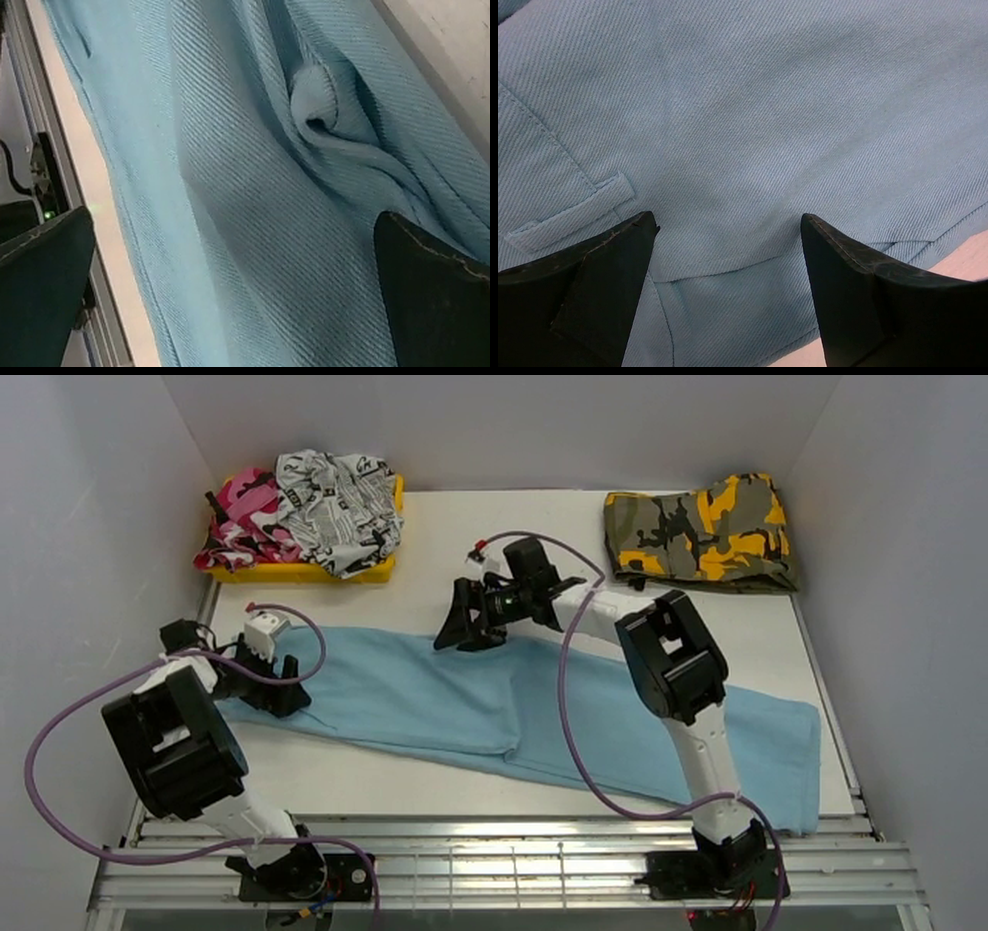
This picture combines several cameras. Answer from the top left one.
1. how far do I still have to push forward to be even with the small bunched wrinkle near (320, 99)
Round it.
approx. 0.03 metres
2. Is the small bunched wrinkle near (320, 99) leftward or rightward of the gripper?
right
3. In a straight line, how far is the cloth near (217, 145) from the fingertips? Round it.
approx. 0.03 metres
